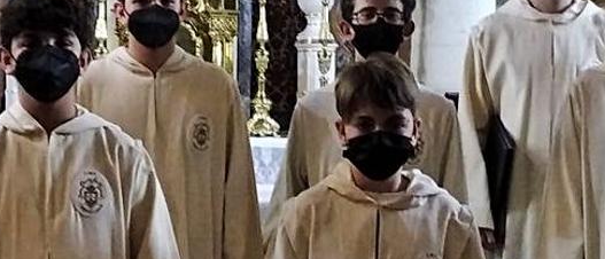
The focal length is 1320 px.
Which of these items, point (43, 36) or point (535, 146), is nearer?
point (43, 36)

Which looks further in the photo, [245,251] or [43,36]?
[245,251]

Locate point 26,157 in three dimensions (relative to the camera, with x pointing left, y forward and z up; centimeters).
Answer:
(66, 313, -7)

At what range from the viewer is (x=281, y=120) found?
7574mm

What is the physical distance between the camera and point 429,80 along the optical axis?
693cm

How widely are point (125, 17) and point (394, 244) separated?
3.96 feet

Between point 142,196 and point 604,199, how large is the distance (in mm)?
1501

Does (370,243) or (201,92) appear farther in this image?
(201,92)

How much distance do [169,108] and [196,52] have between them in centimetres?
306

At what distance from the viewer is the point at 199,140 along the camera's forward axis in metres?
3.87

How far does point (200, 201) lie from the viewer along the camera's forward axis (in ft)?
12.7

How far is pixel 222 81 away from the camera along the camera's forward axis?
3.91 metres

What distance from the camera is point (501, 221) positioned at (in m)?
4.34

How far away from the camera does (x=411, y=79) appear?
3291 millimetres

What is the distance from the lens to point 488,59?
4440 mm

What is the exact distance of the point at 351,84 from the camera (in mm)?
2957

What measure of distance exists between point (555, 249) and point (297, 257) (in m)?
1.08

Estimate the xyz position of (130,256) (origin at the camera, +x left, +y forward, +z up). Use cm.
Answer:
(42, 321, -31)

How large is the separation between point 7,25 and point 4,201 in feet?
1.38

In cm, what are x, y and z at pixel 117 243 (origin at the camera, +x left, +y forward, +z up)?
(45, 316, -28)

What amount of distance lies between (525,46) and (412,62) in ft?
8.72
